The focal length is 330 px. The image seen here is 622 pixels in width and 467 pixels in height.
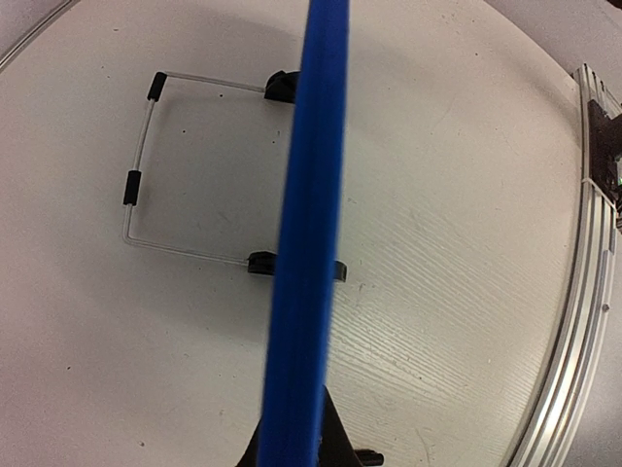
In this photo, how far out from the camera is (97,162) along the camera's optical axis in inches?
9.58

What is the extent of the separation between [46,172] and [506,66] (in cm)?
59.0

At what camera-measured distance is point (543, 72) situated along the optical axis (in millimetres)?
417

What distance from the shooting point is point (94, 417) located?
192 millimetres

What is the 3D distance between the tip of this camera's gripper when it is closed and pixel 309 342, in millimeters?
56

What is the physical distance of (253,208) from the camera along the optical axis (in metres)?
0.260

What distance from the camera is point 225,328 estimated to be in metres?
0.232

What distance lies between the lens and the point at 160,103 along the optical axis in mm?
268

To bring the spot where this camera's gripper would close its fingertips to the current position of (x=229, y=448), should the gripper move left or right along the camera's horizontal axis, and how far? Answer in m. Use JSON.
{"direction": "left", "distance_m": 0.055}

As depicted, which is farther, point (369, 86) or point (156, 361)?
point (369, 86)

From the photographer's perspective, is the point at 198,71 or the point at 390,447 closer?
the point at 390,447

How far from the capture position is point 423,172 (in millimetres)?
302

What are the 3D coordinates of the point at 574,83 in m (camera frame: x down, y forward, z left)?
(-0.277, 0.443, -0.524)

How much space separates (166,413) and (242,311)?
0.101m

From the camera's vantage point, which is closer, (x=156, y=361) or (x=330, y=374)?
(x=156, y=361)

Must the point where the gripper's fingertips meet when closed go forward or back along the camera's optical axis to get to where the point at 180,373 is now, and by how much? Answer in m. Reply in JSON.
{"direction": "forward", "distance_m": 0.123}

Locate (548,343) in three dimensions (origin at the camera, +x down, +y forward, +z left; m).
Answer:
(0.130, 0.284, -0.276)

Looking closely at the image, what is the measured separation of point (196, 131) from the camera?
0.268m

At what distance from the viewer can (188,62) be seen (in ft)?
0.935

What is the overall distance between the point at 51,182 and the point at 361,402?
0.320 meters

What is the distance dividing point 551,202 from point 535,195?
3.2 centimetres

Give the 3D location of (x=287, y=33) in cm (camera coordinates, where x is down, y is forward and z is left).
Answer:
(-21.0, 31.7, 1.7)

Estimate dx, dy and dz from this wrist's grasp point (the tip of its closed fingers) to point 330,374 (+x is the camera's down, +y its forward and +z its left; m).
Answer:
(0.061, 0.144, -0.021)

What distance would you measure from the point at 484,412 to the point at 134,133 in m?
0.413

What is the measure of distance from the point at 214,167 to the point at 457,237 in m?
0.229

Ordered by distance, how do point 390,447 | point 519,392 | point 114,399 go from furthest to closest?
point 519,392 > point 390,447 > point 114,399

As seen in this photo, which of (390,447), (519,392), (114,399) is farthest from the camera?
(519,392)
